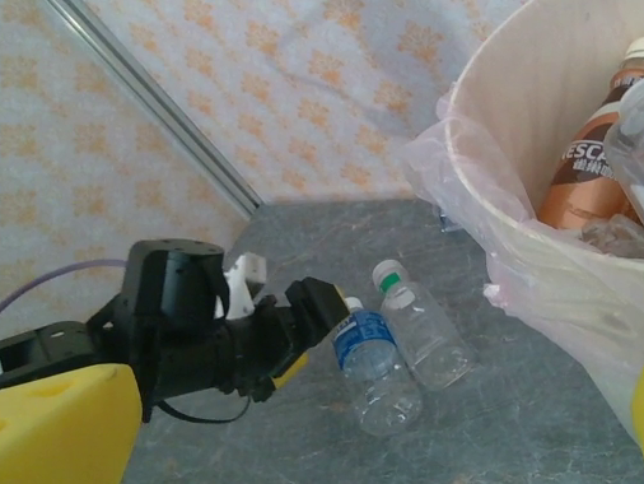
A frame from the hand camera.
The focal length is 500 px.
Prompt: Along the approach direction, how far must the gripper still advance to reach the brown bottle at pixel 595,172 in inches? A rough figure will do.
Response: Around 8 inches forward.

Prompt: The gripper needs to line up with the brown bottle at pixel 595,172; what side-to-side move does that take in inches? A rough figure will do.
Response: From here, 5 inches right.

